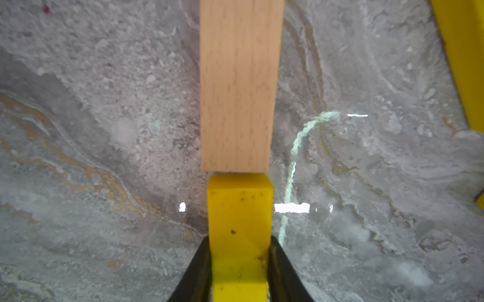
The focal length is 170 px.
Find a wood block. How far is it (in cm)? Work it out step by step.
Position in the image: (241, 25)
Opposite edges: (200, 85), (276, 86)
Apparent size = √((276 − 200)² + (86 − 85)²) = 76 px
Physical size ≈ 2.9 cm
Depth = focal length × physical size / apparent size = 170 × 2.9 / 76 = 6.5 cm
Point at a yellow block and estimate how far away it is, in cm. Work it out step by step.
Position in the image: (239, 194)
Opposite edges: (209, 237), (270, 237)
Apparent size = 270 − 209 = 61 px
Physical size ≈ 2.8 cm
Depth = focal length × physical size / apparent size = 170 × 2.8 / 61 = 7.8 cm
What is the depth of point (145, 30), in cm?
7.0
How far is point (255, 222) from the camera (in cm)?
7.7
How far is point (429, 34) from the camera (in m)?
0.077
